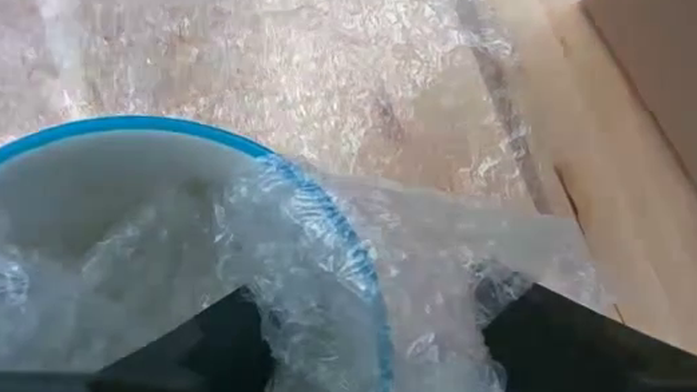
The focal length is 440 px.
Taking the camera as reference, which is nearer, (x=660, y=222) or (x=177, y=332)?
(x=177, y=332)

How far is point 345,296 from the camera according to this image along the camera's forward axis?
8.7cm

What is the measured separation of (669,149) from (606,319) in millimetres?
163

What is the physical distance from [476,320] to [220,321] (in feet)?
0.18

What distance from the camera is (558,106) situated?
0.671ft

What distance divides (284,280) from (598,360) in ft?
0.18

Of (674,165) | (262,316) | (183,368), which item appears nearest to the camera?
(183,368)

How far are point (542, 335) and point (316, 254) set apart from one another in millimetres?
45

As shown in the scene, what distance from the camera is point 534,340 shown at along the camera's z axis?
7.9cm

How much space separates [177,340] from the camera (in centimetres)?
6.4

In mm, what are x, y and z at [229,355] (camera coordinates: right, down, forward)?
(-18, 24, 63)

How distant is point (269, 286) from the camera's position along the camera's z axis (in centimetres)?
8.8

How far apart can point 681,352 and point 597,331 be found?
0.035 feet

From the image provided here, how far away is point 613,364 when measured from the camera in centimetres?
6.0

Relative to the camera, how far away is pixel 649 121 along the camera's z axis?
200 millimetres

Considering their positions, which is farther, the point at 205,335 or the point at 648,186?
the point at 648,186

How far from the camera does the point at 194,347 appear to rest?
0.06m

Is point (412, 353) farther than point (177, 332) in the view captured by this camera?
Yes

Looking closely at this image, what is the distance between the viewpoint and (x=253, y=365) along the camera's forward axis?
74 millimetres

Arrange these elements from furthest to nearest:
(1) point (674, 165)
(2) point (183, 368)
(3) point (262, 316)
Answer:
(1) point (674, 165) > (3) point (262, 316) > (2) point (183, 368)

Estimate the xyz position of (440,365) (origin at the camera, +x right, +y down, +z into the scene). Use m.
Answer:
(0.020, 0.036, 0.091)

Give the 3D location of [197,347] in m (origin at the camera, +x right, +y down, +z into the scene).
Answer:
(-0.022, 0.022, 0.062)
